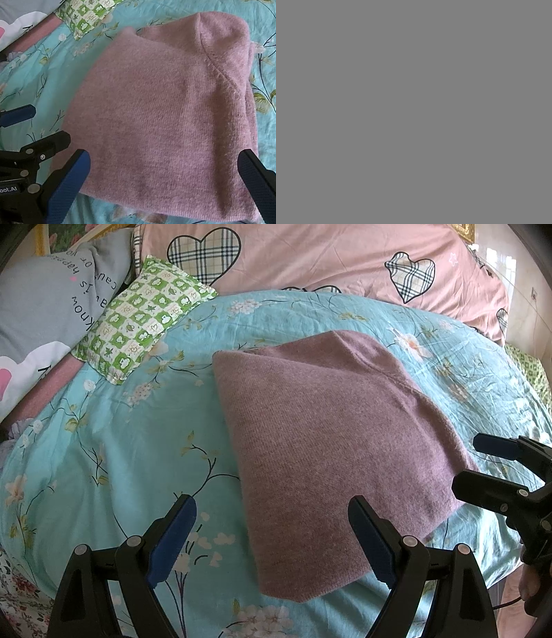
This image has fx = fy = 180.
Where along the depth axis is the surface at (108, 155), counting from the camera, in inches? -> About 7.0 inches.
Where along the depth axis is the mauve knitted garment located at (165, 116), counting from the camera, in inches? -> About 6.6 inches.
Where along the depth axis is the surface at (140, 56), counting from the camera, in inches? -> About 9.3 inches.
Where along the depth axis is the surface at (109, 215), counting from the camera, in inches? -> About 7.4 inches.
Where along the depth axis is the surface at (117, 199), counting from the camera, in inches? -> About 6.4 inches.
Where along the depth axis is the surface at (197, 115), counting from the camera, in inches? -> About 6.2 inches.
